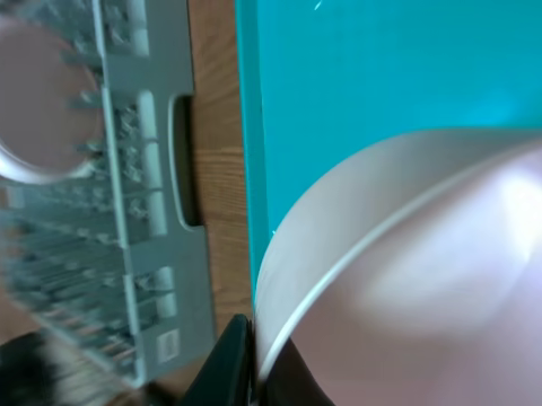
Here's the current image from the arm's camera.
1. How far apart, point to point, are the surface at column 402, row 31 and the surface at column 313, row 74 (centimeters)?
8
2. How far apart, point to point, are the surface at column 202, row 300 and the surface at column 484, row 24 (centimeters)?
40
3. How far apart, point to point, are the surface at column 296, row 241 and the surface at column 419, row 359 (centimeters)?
8
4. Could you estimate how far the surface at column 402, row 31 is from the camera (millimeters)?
271
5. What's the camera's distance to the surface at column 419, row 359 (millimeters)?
136
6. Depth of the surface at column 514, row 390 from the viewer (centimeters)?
13
